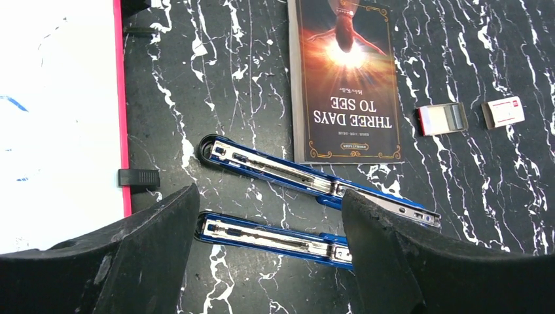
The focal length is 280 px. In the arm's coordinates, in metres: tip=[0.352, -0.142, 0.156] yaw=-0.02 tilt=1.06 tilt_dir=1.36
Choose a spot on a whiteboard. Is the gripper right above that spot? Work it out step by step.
Whiteboard: at (64, 155)
Where the gripper would land: (222, 198)
Gap right in the picture ≈ -0.118 m
Gap up in the picture ≈ 0.025 m
Picture right, in the arm's axes = (cos(yaw), sin(yaw)) = (cos(-0.02), sin(-0.02)) = (1.000, -0.020)
Picture up, in the arm's axes = (-sin(yaw), cos(yaw)) = (0.020, 1.000)
Move = gap right × picture right + gap up × picture up = -0.118 × (1.000, -0.020) + 0.025 × (0.020, 1.000) = (-0.117, 0.027) m
New position = tip + move = (0.352, -0.142) + (-0.117, 0.027) = (0.235, -0.115) m
Distance to move = √((-0.117)² + 0.027²) = 0.120 m
Lined up (within 0.02 m)? 0.120 ≥ 0.02, so no
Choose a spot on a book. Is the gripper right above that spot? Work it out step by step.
Book: at (343, 78)
Where the gripper would land: (222, 198)
Gap right in the picture ≈ 0.134 m
Gap up in the picture ≈ 0.139 m
Picture right, in the arm's axes = (cos(yaw), sin(yaw)) = (cos(-0.02), sin(-0.02)) = (1.000, -0.020)
Picture up, in the arm's axes = (-sin(yaw), cos(yaw)) = (0.020, 1.000)
Move = gap right × picture right + gap up × picture up = 0.134 × (1.000, -0.020) + 0.139 × (0.020, 1.000) = (0.137, 0.136) m
New position = tip + move = (0.352, -0.142) + (0.137, 0.136) = (0.489, -0.006) m
Distance to move = √(0.137² + 0.136²) = 0.193 m
Lined up (within 0.02 m)? 0.193 ≥ 0.02, so no
